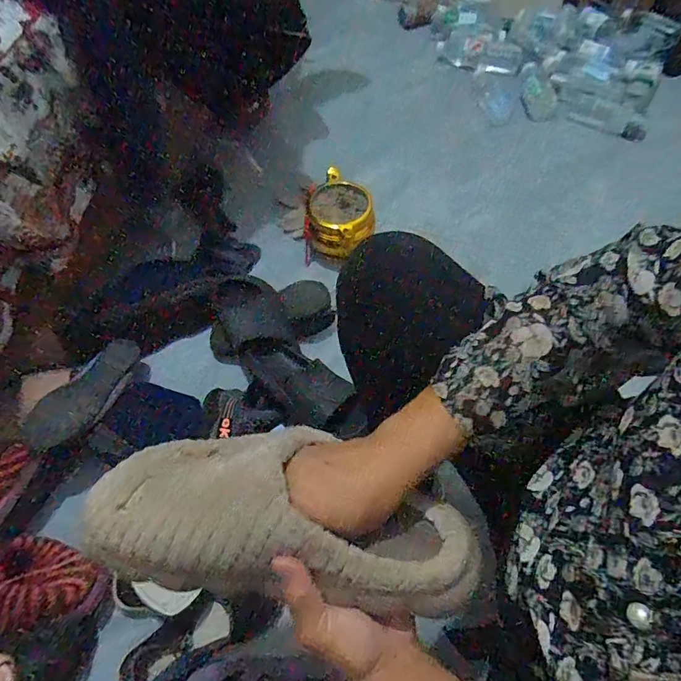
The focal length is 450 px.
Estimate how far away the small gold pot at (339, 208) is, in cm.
91.1
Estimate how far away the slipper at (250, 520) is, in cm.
30.3
